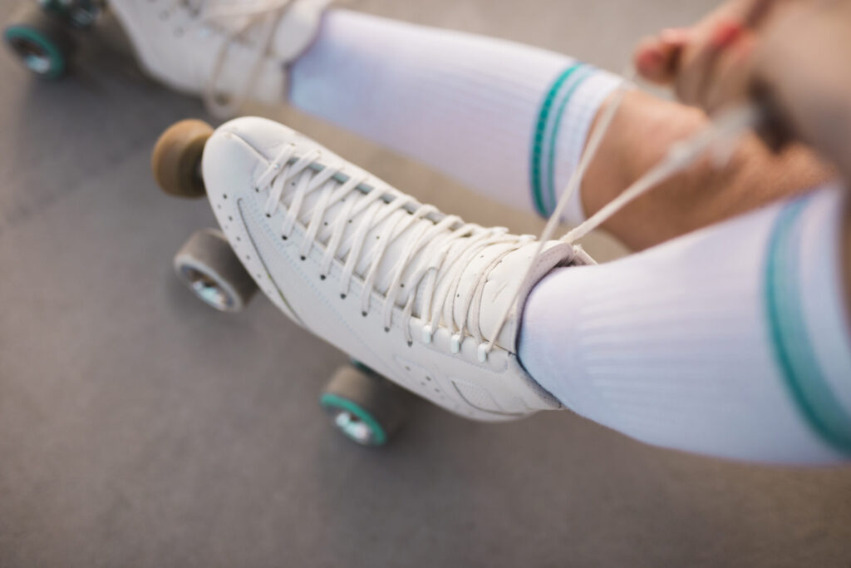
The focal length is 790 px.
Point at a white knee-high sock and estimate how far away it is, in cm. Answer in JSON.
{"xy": [455, 102], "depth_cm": 58.8}
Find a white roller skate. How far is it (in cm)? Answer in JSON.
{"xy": [361, 271], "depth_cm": 49.8}
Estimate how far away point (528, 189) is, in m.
0.587
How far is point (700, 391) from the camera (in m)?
0.355
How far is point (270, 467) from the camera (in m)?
0.593
